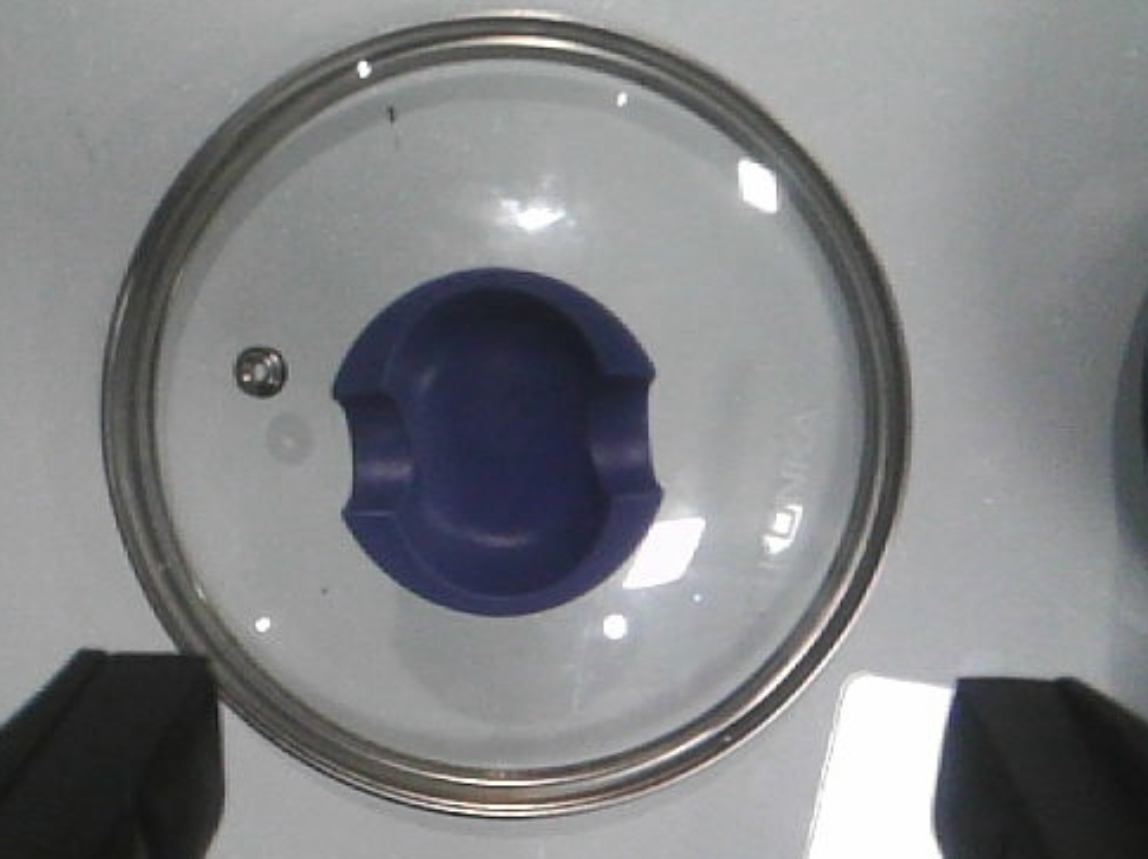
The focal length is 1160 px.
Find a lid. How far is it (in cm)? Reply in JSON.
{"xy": [507, 372], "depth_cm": 20.9}
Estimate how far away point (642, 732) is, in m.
0.27
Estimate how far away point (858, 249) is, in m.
0.25
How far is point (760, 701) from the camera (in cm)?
26.2
